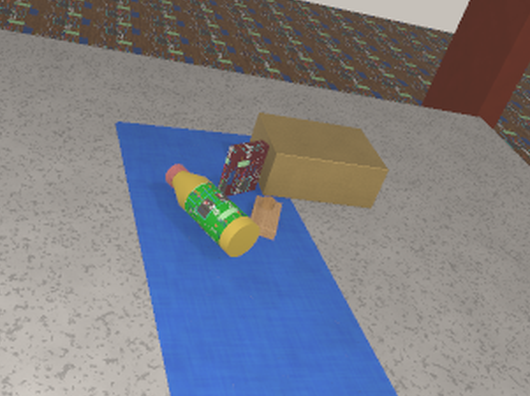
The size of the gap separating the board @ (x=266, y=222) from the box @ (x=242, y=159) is 0.025 metres.
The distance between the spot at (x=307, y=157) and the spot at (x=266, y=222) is 0.120 metres.
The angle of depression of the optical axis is 31 deg.
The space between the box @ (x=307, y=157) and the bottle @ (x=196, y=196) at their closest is 0.099 metres.
